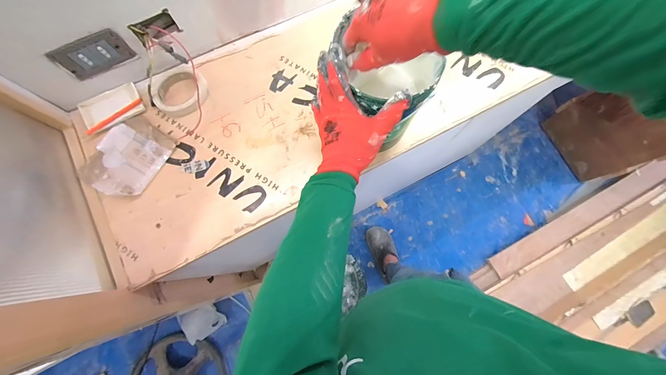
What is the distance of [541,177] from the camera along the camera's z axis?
60.10 inches

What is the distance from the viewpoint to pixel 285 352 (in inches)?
10.39

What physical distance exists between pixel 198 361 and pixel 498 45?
1.550 metres

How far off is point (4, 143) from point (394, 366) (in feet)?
2.378

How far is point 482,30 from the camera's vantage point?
259 millimetres

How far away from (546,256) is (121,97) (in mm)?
1726

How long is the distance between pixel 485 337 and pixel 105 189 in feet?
2.252

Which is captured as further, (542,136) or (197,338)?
(542,136)

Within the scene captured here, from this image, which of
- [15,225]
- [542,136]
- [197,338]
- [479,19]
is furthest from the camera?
[542,136]

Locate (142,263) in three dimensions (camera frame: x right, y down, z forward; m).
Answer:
(-0.369, 0.147, 0.552)

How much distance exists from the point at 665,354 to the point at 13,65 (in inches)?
92.70

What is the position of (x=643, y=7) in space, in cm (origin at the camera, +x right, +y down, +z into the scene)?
(20.0, -11.6, 18.3)

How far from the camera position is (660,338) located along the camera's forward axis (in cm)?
126.2

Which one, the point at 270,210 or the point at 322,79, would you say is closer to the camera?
the point at 322,79

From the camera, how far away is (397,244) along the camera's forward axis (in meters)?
1.421

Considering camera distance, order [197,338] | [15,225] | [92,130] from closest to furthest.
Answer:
[15,225]
[92,130]
[197,338]

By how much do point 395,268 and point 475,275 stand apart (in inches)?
17.00

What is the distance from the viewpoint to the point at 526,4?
231 mm

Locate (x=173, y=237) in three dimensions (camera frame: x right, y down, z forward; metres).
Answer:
(-0.312, 0.098, 0.559)

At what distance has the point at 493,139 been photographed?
157.4cm

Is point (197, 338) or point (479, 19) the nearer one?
point (479, 19)

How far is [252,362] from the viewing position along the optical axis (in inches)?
10.34

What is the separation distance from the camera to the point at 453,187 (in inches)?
58.91
